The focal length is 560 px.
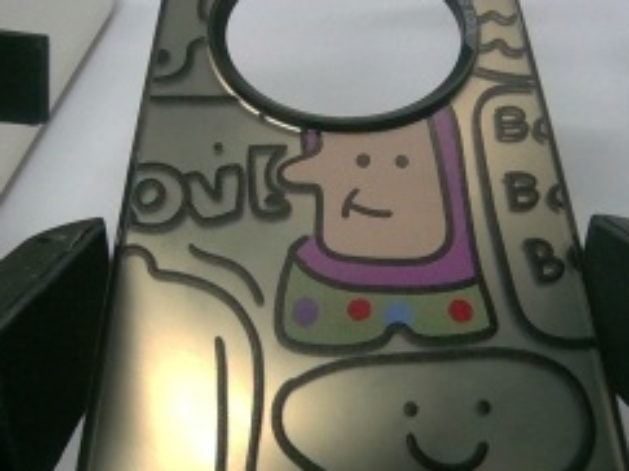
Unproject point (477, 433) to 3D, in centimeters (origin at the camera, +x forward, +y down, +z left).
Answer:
(7.2, 2.5, -2.1)

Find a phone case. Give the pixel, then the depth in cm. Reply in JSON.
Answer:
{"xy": [353, 285], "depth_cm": 8.2}

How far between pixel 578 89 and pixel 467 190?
0.351 feet

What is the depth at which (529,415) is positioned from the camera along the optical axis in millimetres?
73

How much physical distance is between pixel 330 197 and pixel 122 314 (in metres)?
0.036

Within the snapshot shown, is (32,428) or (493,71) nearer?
(32,428)

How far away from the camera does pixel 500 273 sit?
8.3 cm

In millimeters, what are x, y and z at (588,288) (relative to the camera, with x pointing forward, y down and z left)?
(88, 8, -43)

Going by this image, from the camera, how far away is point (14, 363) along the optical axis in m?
0.064

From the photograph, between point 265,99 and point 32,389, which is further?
point 265,99

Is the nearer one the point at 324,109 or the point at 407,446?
the point at 407,446

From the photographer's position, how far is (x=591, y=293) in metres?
0.088

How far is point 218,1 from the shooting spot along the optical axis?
0.375ft

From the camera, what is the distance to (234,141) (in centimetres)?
9.5

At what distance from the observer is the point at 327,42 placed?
0.797 ft

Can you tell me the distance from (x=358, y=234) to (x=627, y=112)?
117mm

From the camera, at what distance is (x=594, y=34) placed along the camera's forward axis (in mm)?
180

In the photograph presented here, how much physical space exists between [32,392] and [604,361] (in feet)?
0.248
